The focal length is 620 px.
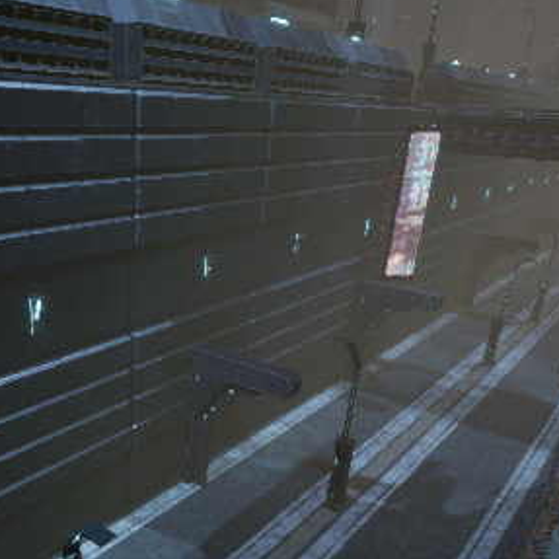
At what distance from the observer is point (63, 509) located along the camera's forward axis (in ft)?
51.2

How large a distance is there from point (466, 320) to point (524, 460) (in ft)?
60.6

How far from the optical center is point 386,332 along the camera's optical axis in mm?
34918

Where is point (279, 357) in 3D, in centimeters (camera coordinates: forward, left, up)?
(2436, 7, -313)

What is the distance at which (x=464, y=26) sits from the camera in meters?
66.3

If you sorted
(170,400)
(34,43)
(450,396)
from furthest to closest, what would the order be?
(450,396), (170,400), (34,43)

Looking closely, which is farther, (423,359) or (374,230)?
(423,359)

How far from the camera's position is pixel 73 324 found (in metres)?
14.9

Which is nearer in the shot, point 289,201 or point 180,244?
point 180,244

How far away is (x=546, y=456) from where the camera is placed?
25.2 metres

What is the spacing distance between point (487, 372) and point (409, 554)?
678 inches

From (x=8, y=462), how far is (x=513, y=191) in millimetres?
44892

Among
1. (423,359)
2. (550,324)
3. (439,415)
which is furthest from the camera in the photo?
(550,324)

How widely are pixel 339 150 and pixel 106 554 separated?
16.6 m

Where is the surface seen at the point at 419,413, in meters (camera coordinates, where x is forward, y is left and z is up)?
(27.86, -5.98, -6.03)

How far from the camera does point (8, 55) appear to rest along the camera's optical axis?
1292 centimetres

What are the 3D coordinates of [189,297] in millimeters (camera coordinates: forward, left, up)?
(18935, 2762, -610)

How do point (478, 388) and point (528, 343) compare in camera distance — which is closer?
point (478, 388)

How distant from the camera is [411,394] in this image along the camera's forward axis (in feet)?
97.8

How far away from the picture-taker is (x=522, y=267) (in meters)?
60.0

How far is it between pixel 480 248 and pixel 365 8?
1788 centimetres

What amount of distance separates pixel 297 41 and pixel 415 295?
11397 millimetres

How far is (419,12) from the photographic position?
195ft
